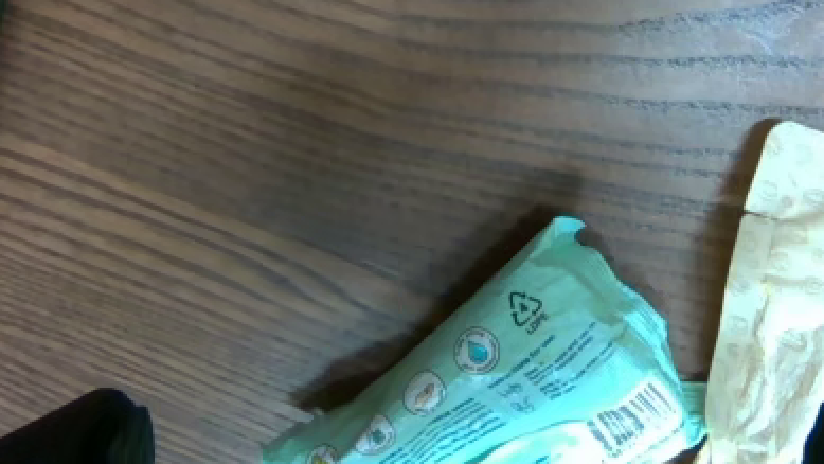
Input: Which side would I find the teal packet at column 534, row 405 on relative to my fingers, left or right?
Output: right
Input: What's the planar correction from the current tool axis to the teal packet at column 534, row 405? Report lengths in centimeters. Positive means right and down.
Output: [1.9, 6.7]
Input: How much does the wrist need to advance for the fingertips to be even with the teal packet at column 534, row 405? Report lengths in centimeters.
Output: 7.5
